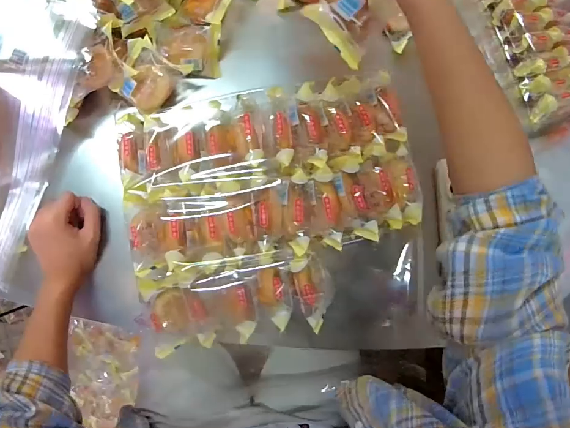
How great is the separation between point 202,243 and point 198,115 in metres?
0.141

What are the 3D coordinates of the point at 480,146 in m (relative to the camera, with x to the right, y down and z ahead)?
(0.153, -0.048, 0.260)

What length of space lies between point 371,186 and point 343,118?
0.273 ft

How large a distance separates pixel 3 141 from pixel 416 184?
0.514m

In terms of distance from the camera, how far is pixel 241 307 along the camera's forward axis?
0.408m

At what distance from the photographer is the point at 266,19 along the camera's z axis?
0.476 metres

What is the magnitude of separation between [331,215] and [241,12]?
0.993 feet

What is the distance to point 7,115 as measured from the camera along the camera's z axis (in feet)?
1.162

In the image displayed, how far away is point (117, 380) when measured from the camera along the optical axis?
3.549 ft

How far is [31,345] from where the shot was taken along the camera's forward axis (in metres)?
0.326

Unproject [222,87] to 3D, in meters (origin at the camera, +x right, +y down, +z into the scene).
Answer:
(-0.082, -0.171, 0.485)

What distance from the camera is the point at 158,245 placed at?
0.401 meters

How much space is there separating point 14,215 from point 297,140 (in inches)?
14.81

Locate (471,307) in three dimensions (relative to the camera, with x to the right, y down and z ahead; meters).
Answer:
(0.144, 0.072, 0.256)

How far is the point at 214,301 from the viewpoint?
0.415m

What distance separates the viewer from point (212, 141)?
0.403 meters

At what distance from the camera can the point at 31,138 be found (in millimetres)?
390
